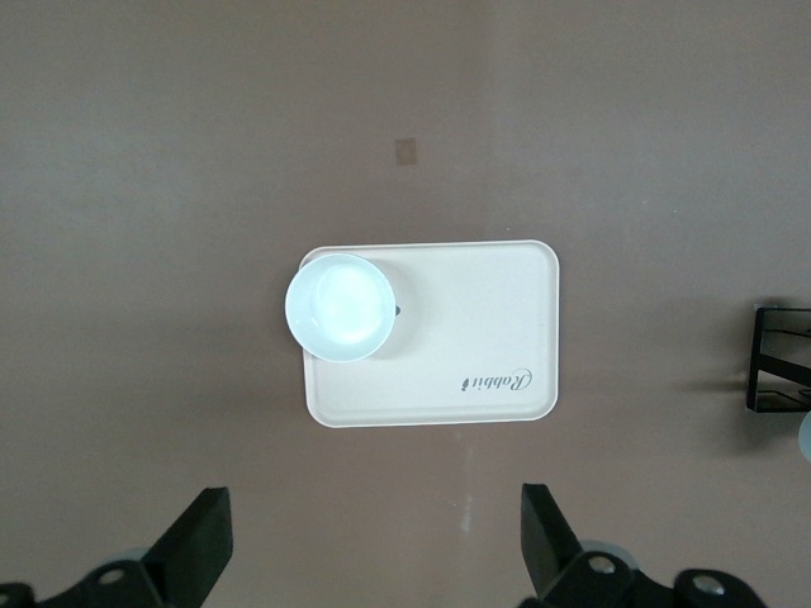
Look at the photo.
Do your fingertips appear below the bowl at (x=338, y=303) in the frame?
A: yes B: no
A
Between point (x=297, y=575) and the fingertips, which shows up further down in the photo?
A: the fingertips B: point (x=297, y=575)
B
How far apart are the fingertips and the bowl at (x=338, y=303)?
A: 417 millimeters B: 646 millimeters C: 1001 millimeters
A
